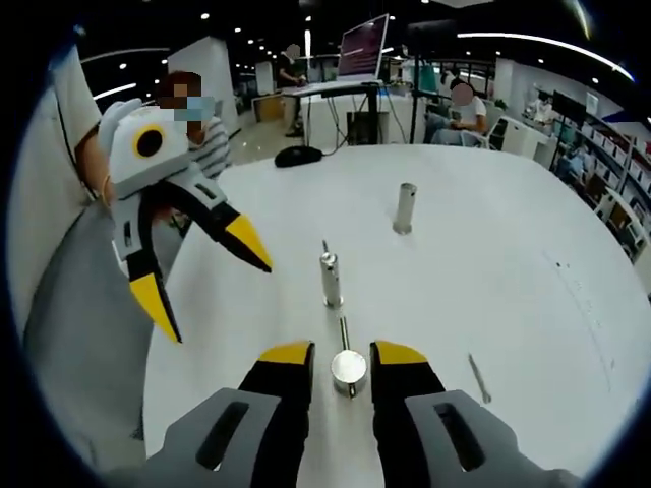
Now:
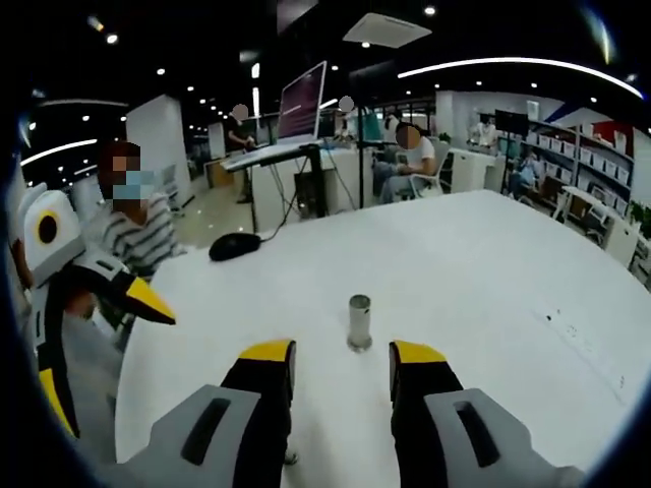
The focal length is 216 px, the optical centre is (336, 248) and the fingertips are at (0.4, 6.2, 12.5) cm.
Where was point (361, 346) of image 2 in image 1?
[403, 230]
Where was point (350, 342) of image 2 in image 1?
[395, 227]
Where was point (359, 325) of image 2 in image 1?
[405, 209]
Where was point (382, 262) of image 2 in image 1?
[428, 184]
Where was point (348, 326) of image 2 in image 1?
[394, 219]
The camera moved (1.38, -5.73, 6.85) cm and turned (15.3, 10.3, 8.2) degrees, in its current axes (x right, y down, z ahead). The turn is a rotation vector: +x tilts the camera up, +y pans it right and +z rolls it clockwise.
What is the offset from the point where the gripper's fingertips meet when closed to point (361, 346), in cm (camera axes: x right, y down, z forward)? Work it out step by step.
In image 1: (403, 230)
Lens distortion: too large to triangulate
Depth ≈ 20.4 cm
Right of the camera ≈ 2.6 cm
Down from the camera ≈ 10.0 cm
From the fingertips = (right, down, depth) - fingertips = (2.6, 10.0, 20.4) - (0.4, 6.2, 12.5) = (2.2, 3.8, 7.9) cm
Between the fingers? no
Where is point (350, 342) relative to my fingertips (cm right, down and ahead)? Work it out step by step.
In image 1: (395, 227)
Lens distortion: too large to triangulate
Depth ≈ 21.0 cm
Right of the camera ≈ 1.5 cm
Down from the camera ≈ 9.8 cm
From the fingertips = (right, down, depth) - fingertips = (1.5, 9.8, 21.0) - (0.4, 6.2, 12.5) = (1.1, 3.6, 8.5) cm
Between the fingers? no
